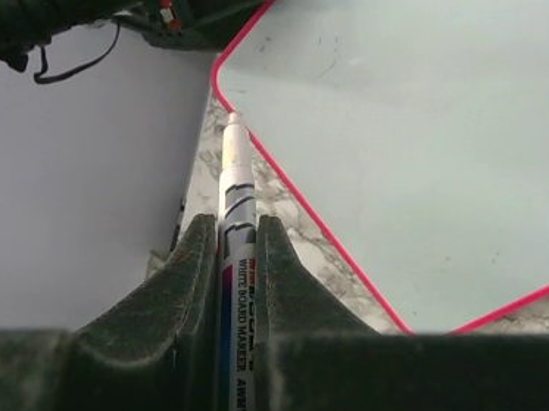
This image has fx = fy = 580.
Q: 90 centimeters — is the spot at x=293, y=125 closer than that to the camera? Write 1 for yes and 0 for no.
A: 1
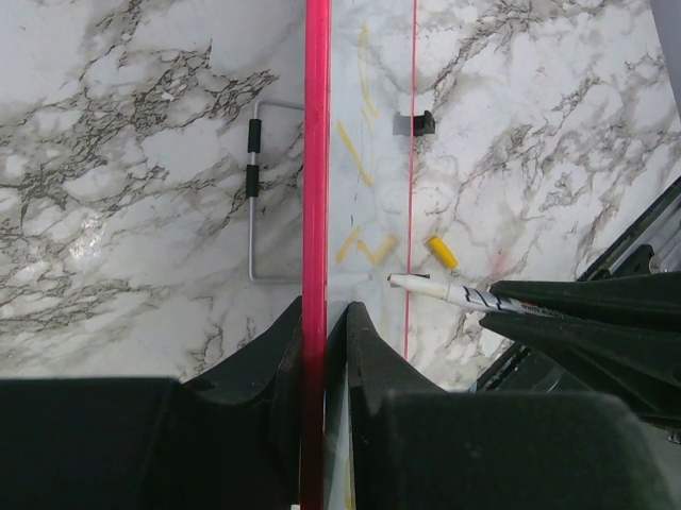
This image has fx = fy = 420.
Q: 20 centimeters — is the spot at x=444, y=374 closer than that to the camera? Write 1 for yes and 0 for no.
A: 0
